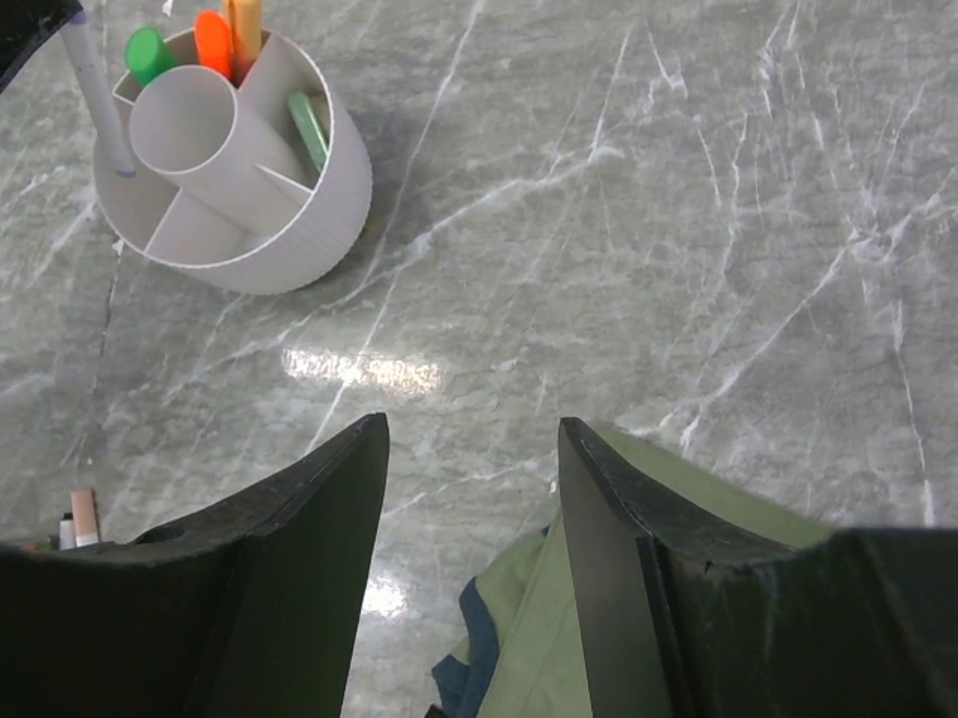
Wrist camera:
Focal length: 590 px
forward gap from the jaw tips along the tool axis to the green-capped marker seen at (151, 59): 23.5 cm
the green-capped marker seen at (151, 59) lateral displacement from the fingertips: left by 17.5 cm
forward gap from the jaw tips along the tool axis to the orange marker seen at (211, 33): 24.8 cm
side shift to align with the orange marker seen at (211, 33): left by 14.5 cm
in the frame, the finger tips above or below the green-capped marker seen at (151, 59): below
